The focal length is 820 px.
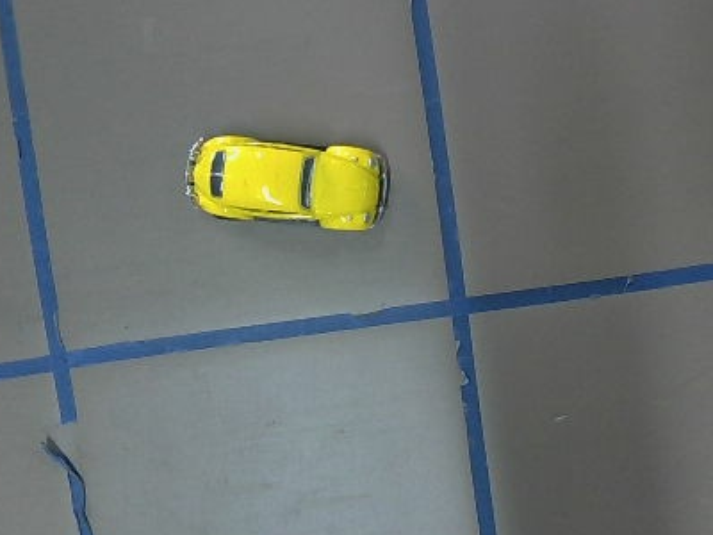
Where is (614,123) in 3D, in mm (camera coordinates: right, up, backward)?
(150, 84, -470)

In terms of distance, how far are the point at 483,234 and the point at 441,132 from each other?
0.065 m

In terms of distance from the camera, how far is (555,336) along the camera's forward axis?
48.1cm

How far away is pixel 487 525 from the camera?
49.1cm

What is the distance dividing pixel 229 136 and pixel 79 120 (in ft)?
0.305

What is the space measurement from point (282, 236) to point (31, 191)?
15.1 centimetres

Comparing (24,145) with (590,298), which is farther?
(24,145)

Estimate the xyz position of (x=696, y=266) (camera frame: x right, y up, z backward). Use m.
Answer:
(0.200, 0.001, -0.469)

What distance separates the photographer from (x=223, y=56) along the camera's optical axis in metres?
0.493

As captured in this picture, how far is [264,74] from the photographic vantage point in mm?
492

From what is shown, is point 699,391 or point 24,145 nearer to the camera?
point 699,391

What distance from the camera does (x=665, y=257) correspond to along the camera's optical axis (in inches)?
18.55

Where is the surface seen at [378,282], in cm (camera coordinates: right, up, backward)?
(1.3, -0.9, -49.1)

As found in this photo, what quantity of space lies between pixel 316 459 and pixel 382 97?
219mm

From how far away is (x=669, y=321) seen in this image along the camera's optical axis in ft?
1.551

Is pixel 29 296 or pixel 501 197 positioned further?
pixel 29 296

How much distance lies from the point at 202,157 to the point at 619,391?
0.278 m

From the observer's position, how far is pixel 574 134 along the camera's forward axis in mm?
473

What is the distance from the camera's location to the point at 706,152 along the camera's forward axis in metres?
0.465

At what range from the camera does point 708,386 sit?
47.2 cm

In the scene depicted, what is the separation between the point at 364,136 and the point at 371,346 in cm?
12.5
